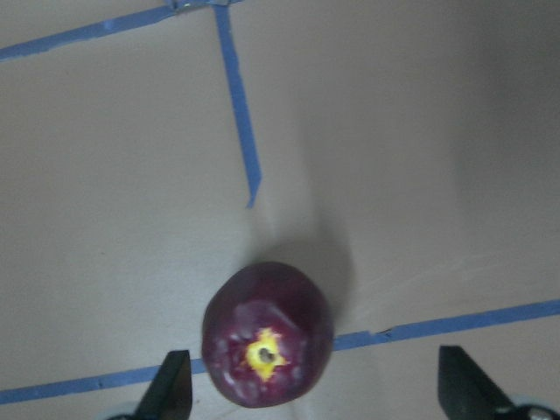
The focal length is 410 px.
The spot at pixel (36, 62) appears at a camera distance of 263 millimetres.
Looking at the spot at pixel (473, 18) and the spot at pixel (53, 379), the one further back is the spot at pixel (53, 379).
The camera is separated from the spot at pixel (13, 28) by 262 millimetres.
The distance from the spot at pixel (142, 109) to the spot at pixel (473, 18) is 207 millimetres.
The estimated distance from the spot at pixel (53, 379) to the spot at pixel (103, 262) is 89 millimetres.
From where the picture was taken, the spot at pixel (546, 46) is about 234 millimetres away.
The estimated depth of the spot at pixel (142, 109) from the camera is 257 millimetres.
